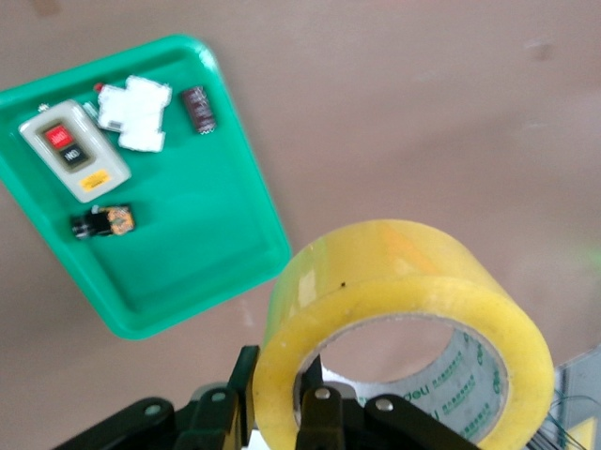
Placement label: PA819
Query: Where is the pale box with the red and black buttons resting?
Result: It is resting in the green tray.
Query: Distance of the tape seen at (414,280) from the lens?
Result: 0.113 m.
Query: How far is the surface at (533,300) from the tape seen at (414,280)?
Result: 0.822 m.
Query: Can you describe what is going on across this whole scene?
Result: A black gripper holds a roll of yellow tape above a brownish surface. To the upper left, a green tray carries several small items, including a pale box with a red and a black button. Some wires and part of a grey object show at the lower right edge.
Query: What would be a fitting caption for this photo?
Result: A robot gripper grasps a roll of yellow tape near a green tray of small parts.
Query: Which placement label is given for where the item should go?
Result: The placement label is PA819.
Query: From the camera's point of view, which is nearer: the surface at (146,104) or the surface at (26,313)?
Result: The surface at (146,104).
